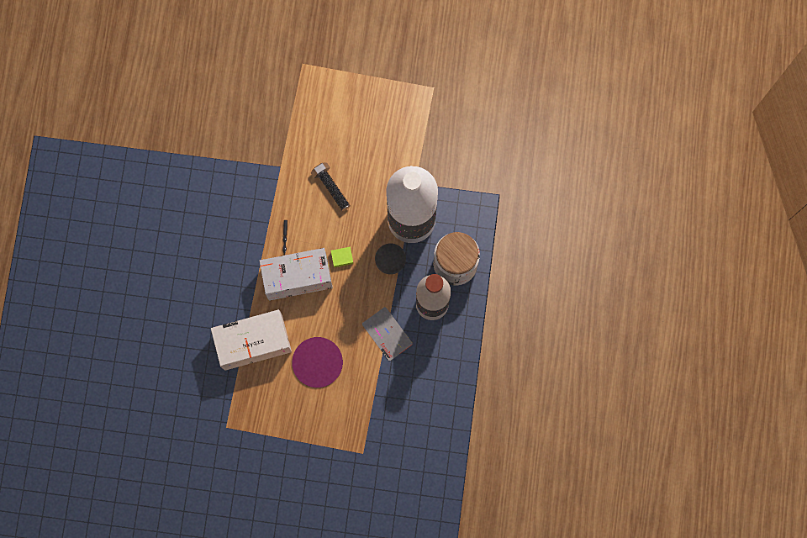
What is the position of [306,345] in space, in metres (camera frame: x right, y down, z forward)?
(-0.176, 0.138, 2.843)

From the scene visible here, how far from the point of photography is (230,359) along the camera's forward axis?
277.0cm

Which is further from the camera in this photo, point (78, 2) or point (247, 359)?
point (78, 2)

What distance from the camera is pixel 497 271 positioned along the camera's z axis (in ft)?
12.11

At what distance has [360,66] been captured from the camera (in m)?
3.78

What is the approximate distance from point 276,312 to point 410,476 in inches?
14.96

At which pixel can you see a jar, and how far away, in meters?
[456, 258], 2.758 meters

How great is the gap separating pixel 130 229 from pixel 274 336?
35.3cm

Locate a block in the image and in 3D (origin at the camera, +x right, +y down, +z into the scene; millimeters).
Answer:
(342, 256), at (-111, -22, 2858)

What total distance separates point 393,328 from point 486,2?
4.070 feet

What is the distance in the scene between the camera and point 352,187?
289.8cm

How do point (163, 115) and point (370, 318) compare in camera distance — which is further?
point (163, 115)

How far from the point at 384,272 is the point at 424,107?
0.33 metres

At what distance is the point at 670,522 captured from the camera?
358.8 cm

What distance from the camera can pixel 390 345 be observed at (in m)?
2.85

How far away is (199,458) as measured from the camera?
9.223 ft

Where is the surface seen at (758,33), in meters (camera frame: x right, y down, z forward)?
(0.861, -0.572, 3.795)

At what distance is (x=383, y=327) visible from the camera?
285.1 centimetres
